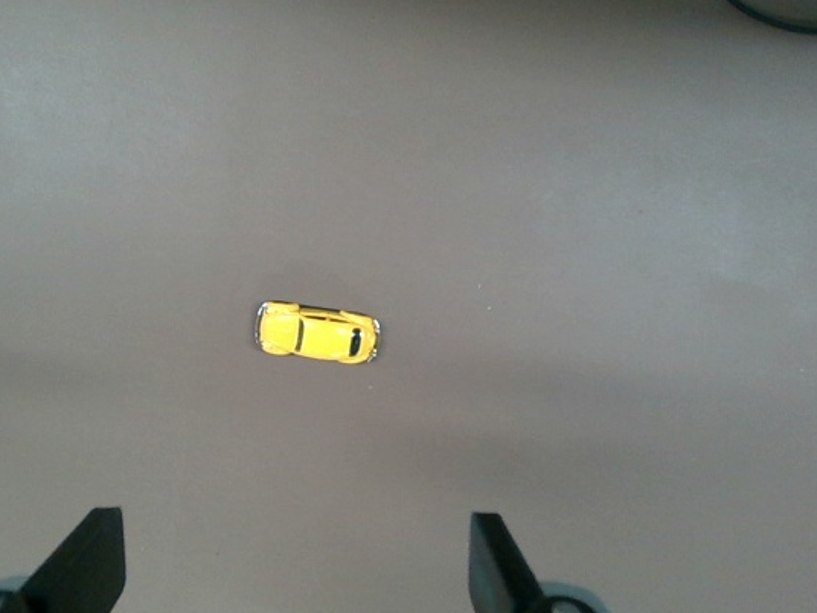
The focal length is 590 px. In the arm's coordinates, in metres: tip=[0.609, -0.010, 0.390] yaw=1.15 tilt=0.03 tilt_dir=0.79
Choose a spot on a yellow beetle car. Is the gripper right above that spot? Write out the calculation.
Yellow beetle car: pixel (311, 331)
Spot straight below the gripper: (314, 327)
Offset right in the picture ≈ -0.002 m
Offset up in the picture ≈ -0.003 m
Picture right, in the arm's axes = (cos(yaw), sin(yaw)) = (cos(1.15), sin(1.15)) = (0.408, 0.913)
Picture up, in the arm's axes = (-sin(yaw), cos(yaw)) = (-0.913, 0.408)
Move = offset right · picture right + offset up · picture up = -0.002 · (0.408, 0.913) + (-0.003) · (-0.913, 0.408) = (0.002, -0.003) m
Target = tip + move = (0.609, -0.010) + (0.002, -0.003) = (0.611, -0.013) m
Distance to move = √(0.002² + (-0.003)²) = 0.004 m
Lined up (within 0.02 m)? 0.004 < 0.02, so yes
